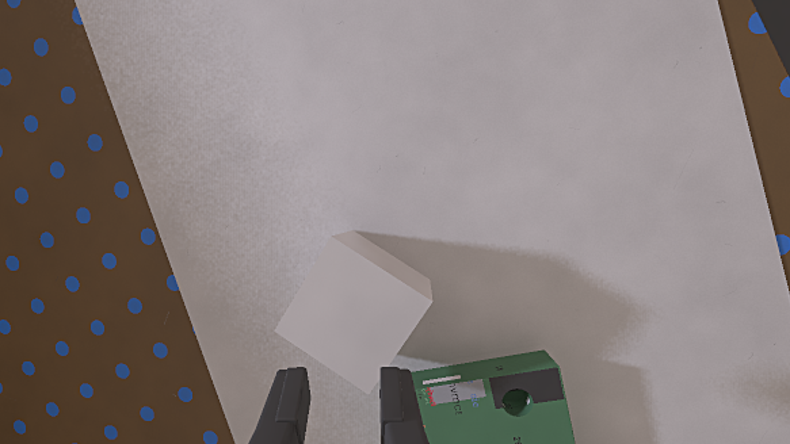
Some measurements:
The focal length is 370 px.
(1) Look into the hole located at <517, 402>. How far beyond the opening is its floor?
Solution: 0.6 inches.
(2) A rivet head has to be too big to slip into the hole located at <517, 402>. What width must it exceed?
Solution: 0.6 inches.
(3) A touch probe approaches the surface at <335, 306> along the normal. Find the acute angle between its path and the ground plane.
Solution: 90°.
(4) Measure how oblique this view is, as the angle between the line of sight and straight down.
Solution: 4°.
